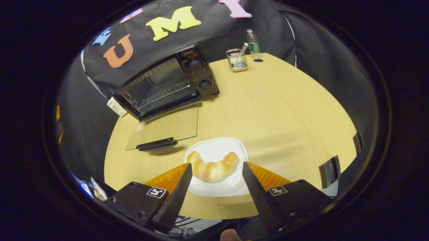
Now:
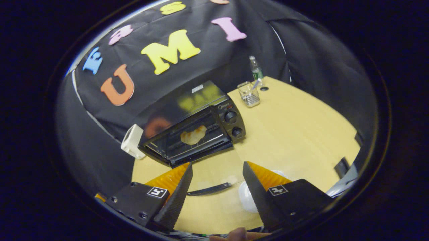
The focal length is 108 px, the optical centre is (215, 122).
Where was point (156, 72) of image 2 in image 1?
[155, 39]
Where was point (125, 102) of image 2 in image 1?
[122, 64]
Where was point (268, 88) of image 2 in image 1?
[262, 60]
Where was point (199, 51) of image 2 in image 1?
[199, 22]
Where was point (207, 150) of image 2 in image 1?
[174, 103]
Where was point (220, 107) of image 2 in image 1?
[183, 54]
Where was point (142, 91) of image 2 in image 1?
[139, 54]
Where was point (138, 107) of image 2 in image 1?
[133, 70]
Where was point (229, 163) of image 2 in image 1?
[190, 119]
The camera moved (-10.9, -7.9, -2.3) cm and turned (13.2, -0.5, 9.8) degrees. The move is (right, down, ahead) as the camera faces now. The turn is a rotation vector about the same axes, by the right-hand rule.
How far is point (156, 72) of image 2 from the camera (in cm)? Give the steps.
Match in image 1: (155, 39)
Lens distortion: too large to triangulate
Estimated depth ≈ 59.2 cm
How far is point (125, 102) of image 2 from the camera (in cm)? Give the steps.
Match in image 1: (122, 64)
Lens distortion: too large to triangulate
Estimated depth ≈ 59.9 cm
